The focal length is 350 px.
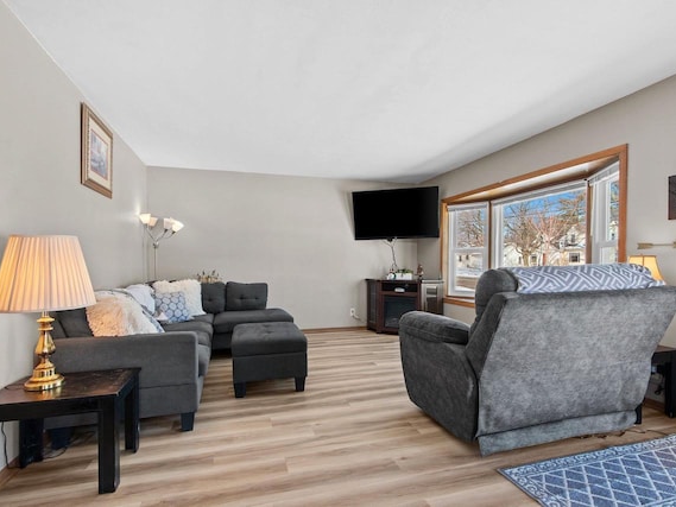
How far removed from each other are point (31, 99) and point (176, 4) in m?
1.04

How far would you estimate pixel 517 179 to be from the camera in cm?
400

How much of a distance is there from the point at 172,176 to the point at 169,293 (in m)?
2.01

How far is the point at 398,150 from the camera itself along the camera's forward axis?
426 cm

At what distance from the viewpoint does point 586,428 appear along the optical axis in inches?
83.2

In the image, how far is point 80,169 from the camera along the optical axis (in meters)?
2.71

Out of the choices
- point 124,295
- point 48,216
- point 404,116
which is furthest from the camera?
point 404,116

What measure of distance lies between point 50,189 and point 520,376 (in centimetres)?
302

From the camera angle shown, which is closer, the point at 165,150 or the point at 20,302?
the point at 20,302

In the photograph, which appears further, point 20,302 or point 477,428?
point 477,428

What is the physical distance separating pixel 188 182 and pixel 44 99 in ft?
9.45

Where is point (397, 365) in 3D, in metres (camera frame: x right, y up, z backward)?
(0.63, -1.19, -3.77)

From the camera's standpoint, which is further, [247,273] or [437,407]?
[247,273]

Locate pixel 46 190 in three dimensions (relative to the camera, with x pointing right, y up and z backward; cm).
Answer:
(-181, 39, -222)

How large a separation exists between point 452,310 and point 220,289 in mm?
3255

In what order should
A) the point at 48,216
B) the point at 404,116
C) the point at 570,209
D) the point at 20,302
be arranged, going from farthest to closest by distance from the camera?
the point at 570,209
the point at 404,116
the point at 48,216
the point at 20,302

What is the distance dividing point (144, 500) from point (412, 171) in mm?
4846

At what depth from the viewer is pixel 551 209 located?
161 inches

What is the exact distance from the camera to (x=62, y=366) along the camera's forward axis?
1992 mm

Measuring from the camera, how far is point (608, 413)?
2.17m

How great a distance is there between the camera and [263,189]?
537 cm

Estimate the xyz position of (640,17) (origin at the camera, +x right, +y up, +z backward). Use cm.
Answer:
(163, 127, -190)

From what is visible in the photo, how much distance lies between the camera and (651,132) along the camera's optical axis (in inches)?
106
